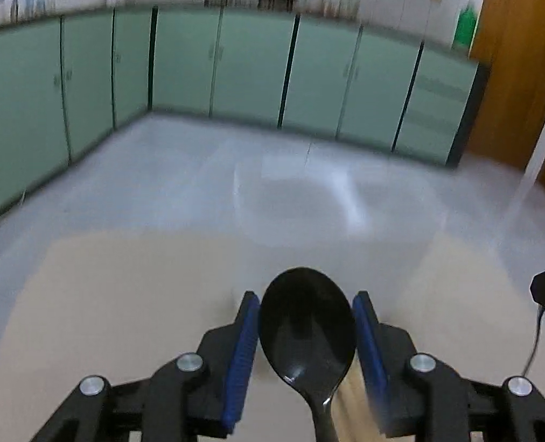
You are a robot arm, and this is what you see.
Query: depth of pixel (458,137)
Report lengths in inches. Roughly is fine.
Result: 65 inches from the camera.
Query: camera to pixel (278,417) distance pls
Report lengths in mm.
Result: Maybe 194 millimetres.
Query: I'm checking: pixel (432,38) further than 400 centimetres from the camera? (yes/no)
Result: no
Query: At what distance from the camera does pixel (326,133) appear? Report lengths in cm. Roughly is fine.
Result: I'd say 184 centimetres.
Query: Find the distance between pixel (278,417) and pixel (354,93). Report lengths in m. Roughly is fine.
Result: It comes to 1.75 metres.
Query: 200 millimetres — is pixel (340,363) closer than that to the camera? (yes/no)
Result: yes
